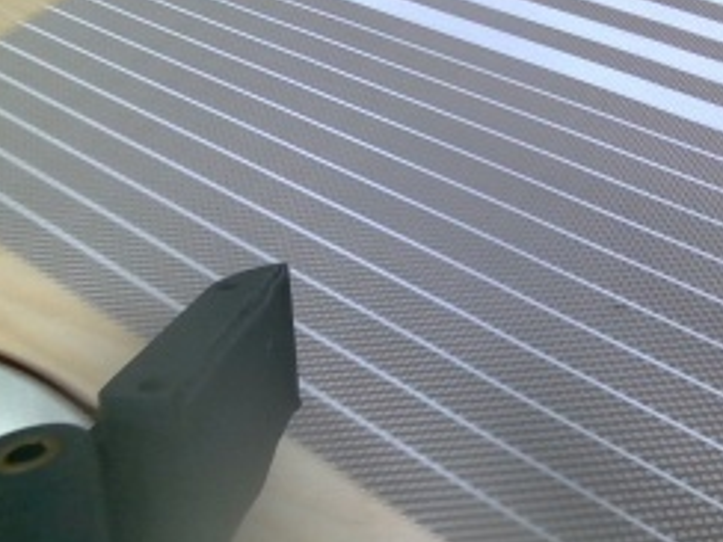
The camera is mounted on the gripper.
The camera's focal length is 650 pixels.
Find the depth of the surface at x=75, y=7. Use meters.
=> 0.288 m
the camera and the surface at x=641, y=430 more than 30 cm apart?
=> no
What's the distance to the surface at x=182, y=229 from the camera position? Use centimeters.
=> 20.6 cm
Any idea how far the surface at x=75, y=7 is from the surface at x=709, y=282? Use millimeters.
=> 271 mm
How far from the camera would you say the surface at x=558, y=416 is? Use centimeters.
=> 15.2 cm
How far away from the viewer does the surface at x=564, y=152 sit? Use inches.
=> 7.8 in
